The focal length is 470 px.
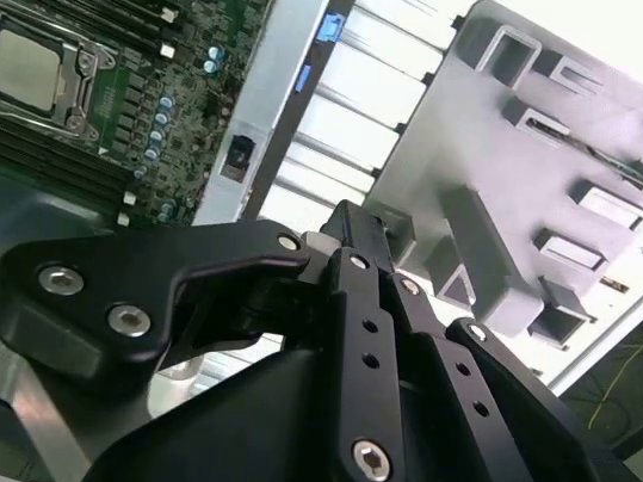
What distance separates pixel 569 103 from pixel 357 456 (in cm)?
34.3

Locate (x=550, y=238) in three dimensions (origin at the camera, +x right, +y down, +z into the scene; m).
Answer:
(0.183, -0.002, 0.377)

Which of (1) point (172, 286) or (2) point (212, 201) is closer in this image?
(1) point (172, 286)

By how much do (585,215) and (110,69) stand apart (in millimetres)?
371

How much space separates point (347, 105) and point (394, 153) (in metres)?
0.050

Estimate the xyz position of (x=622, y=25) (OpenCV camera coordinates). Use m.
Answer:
(0.199, -0.143, 0.313)

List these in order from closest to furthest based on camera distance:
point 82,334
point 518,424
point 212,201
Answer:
point 82,334 < point 518,424 < point 212,201

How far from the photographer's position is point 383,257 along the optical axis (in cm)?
14.1

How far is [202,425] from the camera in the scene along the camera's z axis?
0.066 m

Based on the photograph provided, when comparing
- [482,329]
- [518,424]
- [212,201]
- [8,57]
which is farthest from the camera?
[8,57]

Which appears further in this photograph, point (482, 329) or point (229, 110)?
point (229, 110)

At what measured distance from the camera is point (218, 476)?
6.0cm

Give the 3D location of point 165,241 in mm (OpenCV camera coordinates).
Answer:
(-31, 0, 95)

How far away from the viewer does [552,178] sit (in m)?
0.362

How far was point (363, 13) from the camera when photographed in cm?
31.7

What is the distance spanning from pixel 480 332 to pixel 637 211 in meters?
0.315

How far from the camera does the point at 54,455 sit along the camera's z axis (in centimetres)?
6.8

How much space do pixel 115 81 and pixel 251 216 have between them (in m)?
0.135

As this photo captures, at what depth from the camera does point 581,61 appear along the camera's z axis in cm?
31.9

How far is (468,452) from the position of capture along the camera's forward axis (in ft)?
0.244

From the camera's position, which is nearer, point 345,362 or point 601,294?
point 345,362

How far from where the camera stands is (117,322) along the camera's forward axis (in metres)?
0.071

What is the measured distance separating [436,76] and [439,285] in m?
0.157
